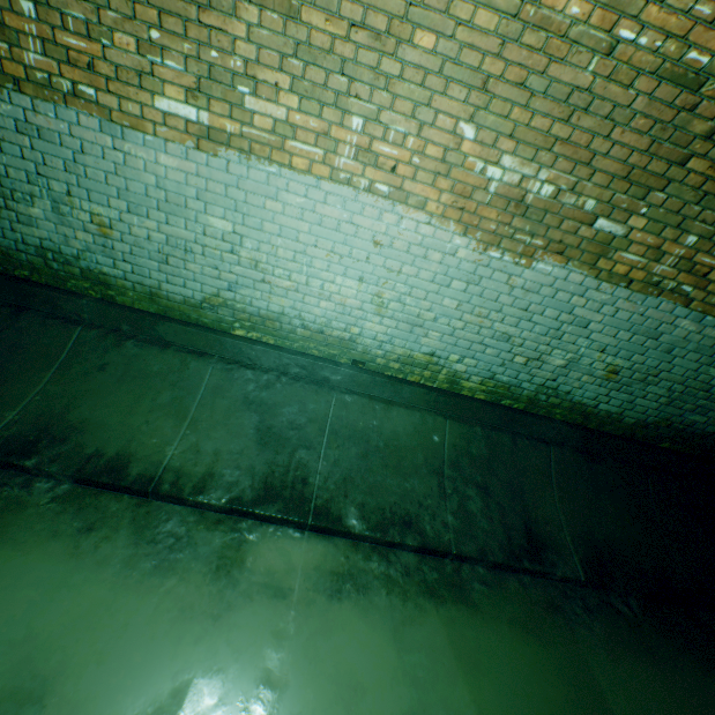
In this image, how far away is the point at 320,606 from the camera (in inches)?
104

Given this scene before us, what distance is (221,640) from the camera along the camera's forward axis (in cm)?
233

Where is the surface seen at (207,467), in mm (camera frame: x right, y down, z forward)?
(-1261, 923, 3112)

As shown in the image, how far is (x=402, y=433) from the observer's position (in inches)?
150

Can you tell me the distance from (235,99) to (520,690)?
181 inches

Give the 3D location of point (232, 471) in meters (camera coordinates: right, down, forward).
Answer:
(-1.06, 0.97, 3.14)

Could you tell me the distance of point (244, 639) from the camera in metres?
2.36

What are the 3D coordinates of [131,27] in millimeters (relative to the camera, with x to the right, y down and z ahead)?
(-1460, -2130, 2419)

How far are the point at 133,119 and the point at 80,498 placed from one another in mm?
2828

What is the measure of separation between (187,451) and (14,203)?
2.53 metres

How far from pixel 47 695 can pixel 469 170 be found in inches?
162

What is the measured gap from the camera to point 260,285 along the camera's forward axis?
136 inches

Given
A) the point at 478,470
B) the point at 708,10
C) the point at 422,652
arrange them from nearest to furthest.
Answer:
1. the point at 708,10
2. the point at 422,652
3. the point at 478,470

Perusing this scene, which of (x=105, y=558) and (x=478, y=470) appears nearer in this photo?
(x=105, y=558)

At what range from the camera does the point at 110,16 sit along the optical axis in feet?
7.86

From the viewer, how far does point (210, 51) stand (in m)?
2.46

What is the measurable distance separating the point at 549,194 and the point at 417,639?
345 cm

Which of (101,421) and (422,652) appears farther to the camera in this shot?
(101,421)

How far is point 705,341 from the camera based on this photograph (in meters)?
3.51

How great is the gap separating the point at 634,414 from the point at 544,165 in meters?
2.98

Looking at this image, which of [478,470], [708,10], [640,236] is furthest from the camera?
[478,470]

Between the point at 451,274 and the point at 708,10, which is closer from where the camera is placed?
the point at 708,10

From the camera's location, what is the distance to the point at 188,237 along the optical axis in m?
3.22
